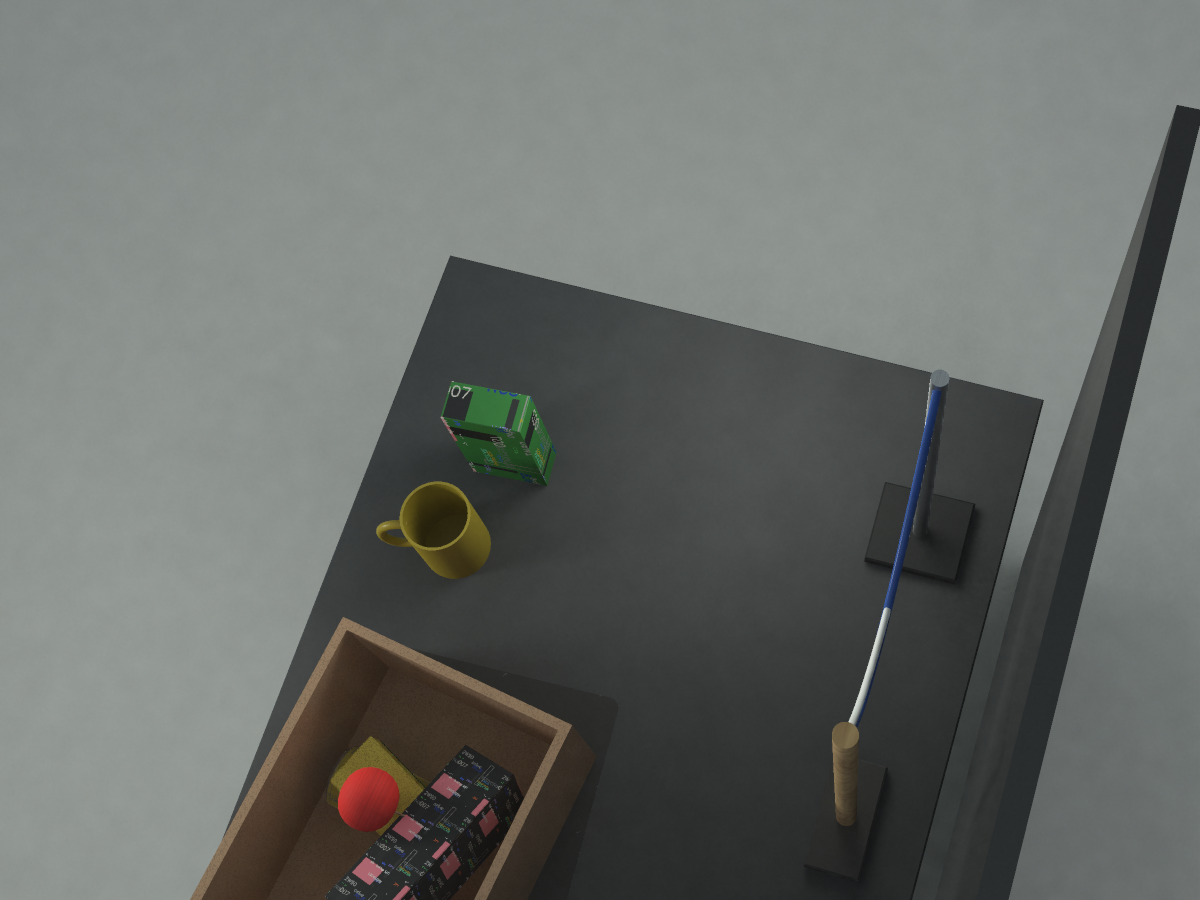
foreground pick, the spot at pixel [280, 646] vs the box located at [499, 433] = the box located at [499, 433]
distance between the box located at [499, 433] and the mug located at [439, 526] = 0.18 m
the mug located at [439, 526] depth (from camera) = 1.88 m
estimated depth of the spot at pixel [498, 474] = 1.89 m
